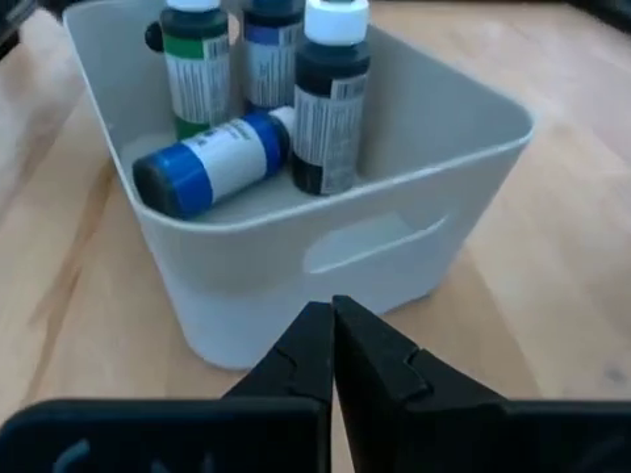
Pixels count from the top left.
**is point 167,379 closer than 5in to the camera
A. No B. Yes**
A

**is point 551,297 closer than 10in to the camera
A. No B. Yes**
B

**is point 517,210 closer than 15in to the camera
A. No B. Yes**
B

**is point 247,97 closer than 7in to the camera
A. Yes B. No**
B

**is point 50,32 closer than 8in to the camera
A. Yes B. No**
B

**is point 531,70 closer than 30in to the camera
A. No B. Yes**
B

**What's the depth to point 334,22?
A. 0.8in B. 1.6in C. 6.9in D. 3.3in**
C

